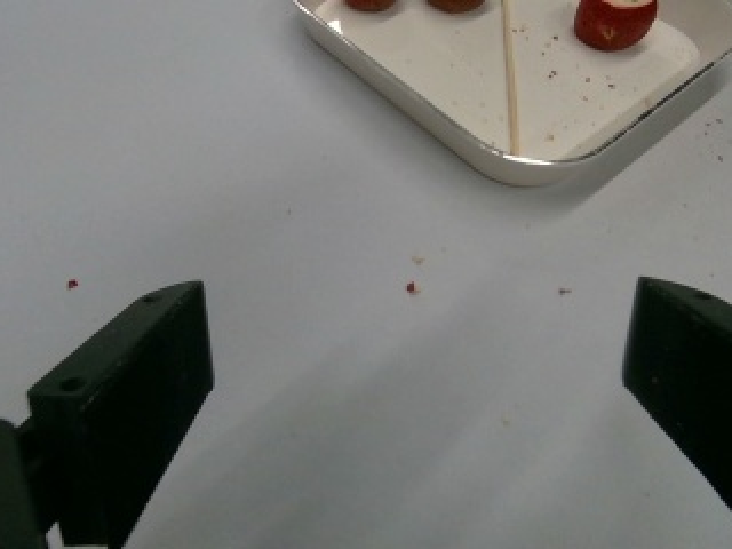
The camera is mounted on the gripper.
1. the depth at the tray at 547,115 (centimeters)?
I'd say 19.0 cm.
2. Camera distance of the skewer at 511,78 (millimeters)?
Maybe 199 mm.
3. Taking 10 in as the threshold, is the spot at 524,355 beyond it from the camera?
no
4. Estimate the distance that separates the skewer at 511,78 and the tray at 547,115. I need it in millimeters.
Looks like 23 mm.
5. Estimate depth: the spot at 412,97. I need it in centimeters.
Maybe 17.1 cm.
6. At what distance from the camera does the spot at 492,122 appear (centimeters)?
Looks like 18.7 cm.
